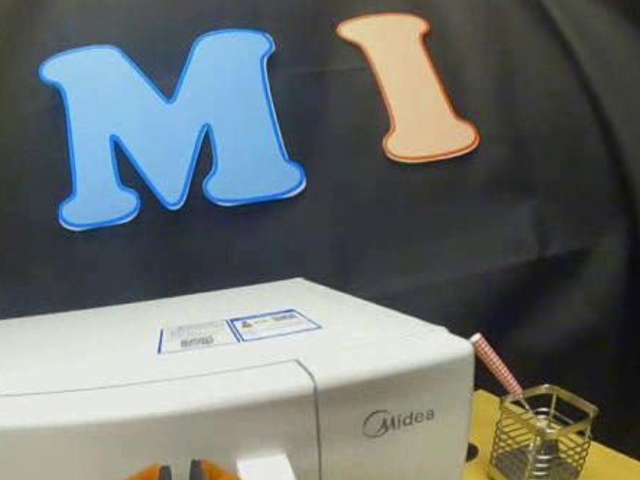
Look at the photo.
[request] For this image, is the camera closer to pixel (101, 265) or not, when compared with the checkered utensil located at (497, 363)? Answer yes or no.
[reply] No.
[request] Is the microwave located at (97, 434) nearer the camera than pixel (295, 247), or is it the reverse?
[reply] The microwave located at (97, 434).
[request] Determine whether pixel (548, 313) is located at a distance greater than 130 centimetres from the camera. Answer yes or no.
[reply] No.
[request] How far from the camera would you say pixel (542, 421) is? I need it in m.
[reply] 0.387 metres.
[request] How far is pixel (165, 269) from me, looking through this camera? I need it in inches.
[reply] 23.7 inches.
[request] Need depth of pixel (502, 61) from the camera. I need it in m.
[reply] 0.721 metres.
